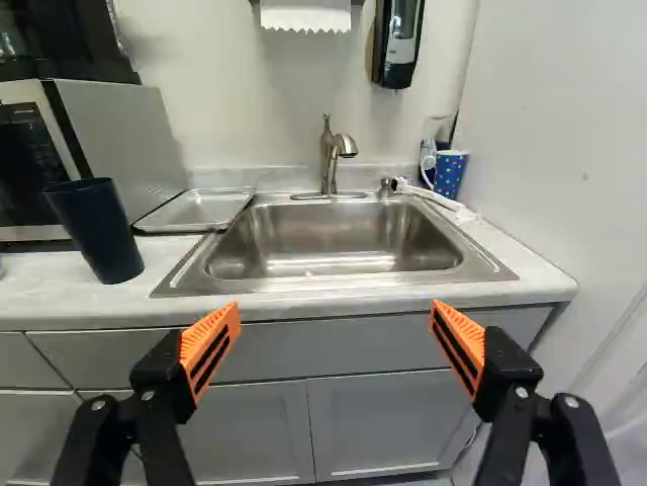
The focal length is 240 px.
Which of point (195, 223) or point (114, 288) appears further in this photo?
point (195, 223)

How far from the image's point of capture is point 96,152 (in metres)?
0.47

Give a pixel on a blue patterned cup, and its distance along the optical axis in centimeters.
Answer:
(450, 175), 73.5 centimeters

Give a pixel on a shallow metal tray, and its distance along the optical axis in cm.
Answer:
(199, 212), 71.2 cm

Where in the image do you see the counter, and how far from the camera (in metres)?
(304, 302), 0.392 metres

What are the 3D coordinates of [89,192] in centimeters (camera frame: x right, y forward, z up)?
(-36.1, 35.1, 9.0)

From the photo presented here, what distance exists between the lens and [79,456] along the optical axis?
80 millimetres

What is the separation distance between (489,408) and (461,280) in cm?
35.0

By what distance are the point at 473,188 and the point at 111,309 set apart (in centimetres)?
87.9

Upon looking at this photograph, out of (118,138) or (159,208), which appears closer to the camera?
(118,138)

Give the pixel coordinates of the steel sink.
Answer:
(334, 240)

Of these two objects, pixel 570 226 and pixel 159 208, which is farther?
pixel 159 208

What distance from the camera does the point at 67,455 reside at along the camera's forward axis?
80 mm

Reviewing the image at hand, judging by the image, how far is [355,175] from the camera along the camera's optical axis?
0.88 meters

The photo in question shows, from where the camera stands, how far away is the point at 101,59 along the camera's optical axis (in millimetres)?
505

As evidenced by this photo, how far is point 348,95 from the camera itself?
0.78m

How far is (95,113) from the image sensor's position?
0.47 metres

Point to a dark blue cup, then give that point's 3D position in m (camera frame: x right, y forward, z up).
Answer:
[96, 231], at (-0.374, 0.376, 0.035)

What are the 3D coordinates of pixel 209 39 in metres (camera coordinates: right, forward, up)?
(-0.356, 0.684, 0.619)

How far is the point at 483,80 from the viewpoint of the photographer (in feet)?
2.12

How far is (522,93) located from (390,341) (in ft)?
1.98

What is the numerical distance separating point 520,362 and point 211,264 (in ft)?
1.71

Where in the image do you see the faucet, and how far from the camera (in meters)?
(331, 163), 0.731 meters
